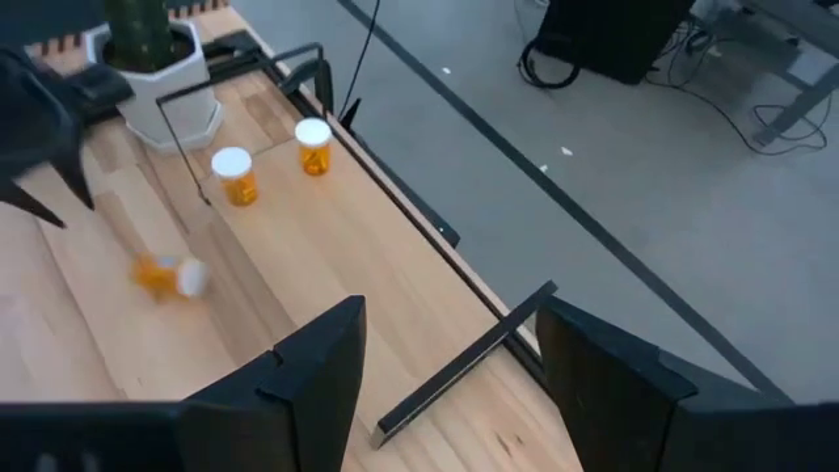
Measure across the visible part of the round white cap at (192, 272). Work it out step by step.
Physical size ≈ 4.7 cm
Edges: (192, 258), (192, 296)
Size in the image = 296 - 258 = 38 px
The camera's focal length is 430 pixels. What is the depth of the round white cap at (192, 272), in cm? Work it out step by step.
Depth = focal length × physical size / size in the image = 430 × 4.7 / 38 = 53.2 cm
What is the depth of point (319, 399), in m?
0.07
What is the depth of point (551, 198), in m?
1.81
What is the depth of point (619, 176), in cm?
192.7
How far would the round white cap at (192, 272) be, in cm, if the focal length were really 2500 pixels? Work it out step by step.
Depth = focal length × physical size / size in the image = 2500 × 4.7 / 38 = 309.2 cm
